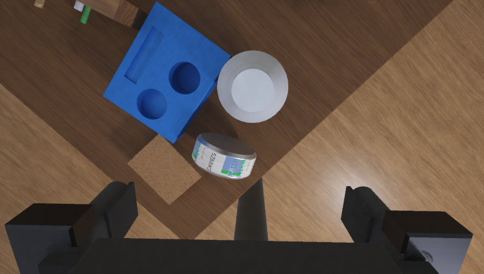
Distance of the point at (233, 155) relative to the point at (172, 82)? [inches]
5.1

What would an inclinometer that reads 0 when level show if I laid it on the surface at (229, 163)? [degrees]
13

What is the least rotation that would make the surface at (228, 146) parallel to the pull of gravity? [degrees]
0

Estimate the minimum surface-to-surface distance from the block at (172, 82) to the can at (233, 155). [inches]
0.8

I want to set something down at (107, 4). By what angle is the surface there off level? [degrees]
0

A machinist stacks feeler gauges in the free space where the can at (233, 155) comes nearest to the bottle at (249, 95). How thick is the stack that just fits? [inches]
2.0

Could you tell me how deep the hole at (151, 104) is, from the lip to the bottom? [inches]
0.7

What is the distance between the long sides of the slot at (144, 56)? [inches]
0.7

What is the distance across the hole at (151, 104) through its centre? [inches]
1.6

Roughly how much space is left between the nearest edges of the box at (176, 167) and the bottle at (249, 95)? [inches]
4.4

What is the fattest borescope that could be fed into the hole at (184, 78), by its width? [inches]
1.6

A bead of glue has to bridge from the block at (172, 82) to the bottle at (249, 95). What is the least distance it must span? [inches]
0.4

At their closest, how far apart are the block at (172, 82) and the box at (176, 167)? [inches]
0.3

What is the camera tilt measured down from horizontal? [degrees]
77

